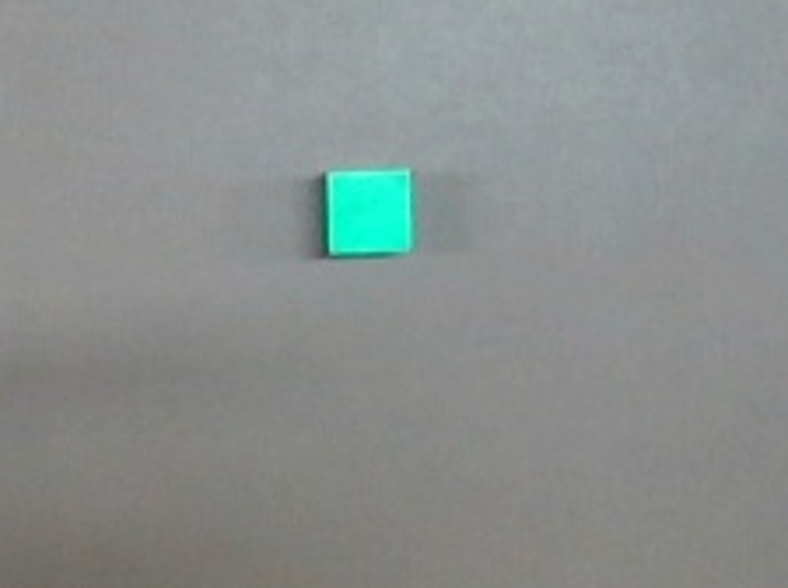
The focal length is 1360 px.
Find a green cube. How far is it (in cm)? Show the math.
Pixel: (365, 204)
Edges: (327, 216), (411, 212)
Apparent size = sqrt((411 - 327)**2 + (216 - 212)**2) = 84 px
True size ~ 3.6 cm
Depth = focal length * true size / apparent size = 1360 * 3.6 / 84 = 58.3 cm
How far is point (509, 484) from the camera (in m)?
0.635
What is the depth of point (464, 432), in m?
0.630
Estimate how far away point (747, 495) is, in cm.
63.3
